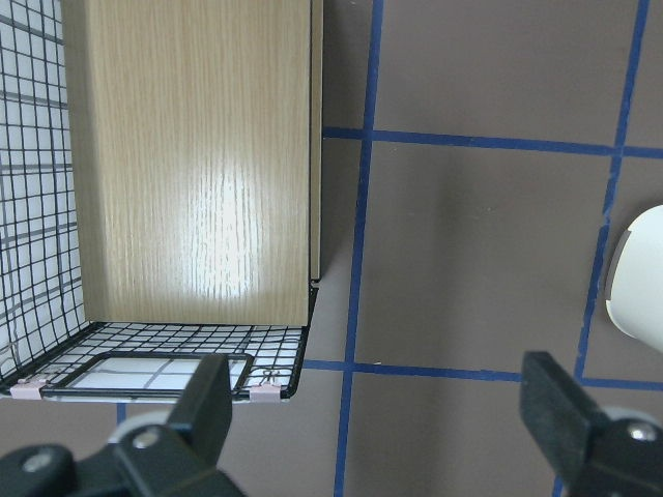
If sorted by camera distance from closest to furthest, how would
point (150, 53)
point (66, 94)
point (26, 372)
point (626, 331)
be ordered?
point (26, 372)
point (150, 53)
point (66, 94)
point (626, 331)

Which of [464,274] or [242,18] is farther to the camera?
[464,274]

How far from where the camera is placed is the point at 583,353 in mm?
487

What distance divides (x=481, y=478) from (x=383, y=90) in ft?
1.347

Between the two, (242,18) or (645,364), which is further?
(645,364)

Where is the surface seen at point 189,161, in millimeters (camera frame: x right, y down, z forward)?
(-121, -71, 394)

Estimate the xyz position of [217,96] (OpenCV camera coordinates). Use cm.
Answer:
(-9.6, -12.2, 38.8)

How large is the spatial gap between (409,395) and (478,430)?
0.081m

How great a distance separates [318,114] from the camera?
0.426 m

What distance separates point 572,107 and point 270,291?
33.7cm

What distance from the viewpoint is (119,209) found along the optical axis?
1.324ft

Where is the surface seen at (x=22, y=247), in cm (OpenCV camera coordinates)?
(-25.5, 0.0, 38.8)

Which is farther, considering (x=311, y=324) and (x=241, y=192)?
(x=311, y=324)

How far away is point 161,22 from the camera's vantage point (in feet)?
1.244

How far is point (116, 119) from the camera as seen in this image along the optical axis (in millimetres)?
392

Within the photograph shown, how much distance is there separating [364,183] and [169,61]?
20.2cm

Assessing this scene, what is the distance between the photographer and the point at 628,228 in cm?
47.2

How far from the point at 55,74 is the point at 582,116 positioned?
1.582ft

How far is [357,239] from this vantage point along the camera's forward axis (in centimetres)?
47.5

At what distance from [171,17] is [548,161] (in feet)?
1.189

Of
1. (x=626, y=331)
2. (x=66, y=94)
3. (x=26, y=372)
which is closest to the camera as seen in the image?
(x=26, y=372)

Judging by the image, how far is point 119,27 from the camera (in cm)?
38.2

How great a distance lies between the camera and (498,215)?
0.474 m
